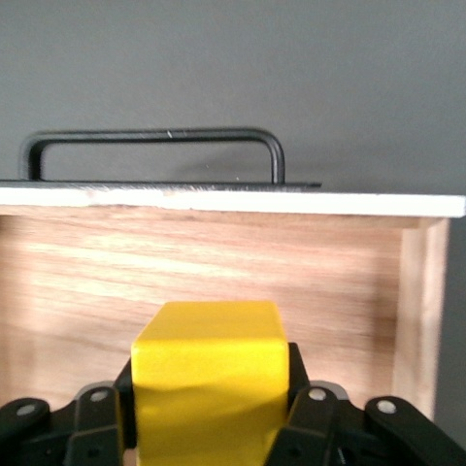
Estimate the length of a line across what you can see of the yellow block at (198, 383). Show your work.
Physical span: about 4.9 cm
Endpoints: (133, 383), (287, 383)
Span in the image = 287 - 133 = 154 px
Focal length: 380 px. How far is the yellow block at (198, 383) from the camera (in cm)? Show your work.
Distance from the camera = focal length * physical span / span in the image = 380 * 4.9 / 154 = 12.1 cm
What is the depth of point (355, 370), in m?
0.26
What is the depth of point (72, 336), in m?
0.29
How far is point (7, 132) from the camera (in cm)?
39.2
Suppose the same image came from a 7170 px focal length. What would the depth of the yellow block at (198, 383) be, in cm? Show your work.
Distance from the camera = focal length * physical span / span in the image = 7170 * 4.9 / 154 = 228.1 cm
